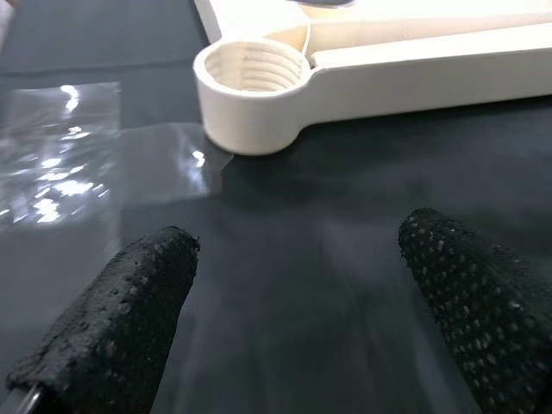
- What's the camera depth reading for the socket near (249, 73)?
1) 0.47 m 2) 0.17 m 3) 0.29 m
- 2
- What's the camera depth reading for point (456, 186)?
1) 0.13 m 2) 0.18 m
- 2
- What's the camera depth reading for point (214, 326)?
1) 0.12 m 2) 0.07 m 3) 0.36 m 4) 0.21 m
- 1
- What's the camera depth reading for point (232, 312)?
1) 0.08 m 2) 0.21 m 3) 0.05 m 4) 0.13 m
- 4
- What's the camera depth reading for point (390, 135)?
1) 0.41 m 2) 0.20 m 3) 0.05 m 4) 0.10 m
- 2
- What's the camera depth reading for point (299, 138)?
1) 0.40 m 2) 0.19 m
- 2
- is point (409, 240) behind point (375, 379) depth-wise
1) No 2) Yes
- 1
